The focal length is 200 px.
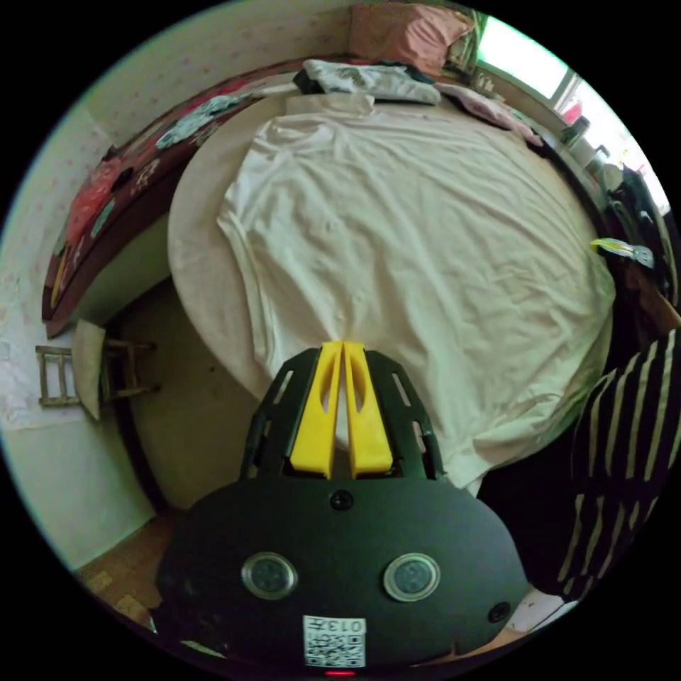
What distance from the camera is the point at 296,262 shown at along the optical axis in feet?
0.581

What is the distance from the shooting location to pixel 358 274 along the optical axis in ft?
0.575

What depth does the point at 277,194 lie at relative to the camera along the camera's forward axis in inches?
7.37

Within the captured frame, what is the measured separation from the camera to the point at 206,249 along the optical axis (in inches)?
7.19

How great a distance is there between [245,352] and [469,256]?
25.1 cm

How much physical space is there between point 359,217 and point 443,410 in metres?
0.207

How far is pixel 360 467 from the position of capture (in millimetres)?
60

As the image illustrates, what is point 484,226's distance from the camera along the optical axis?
18.0 cm

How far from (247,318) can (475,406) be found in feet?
0.771

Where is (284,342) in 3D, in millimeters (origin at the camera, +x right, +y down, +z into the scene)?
(-52, -4, 172)

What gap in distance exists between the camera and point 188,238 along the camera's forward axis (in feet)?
0.606

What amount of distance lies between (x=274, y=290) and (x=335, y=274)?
0.058 metres

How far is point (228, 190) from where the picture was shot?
7.48 inches

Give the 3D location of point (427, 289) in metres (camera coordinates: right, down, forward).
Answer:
(0.080, -0.054, 0.173)

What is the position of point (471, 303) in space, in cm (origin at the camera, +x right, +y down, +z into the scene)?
(12.8, -4.2, 17.1)

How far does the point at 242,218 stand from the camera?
18.5 cm

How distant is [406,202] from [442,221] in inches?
1.81

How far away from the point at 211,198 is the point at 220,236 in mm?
84
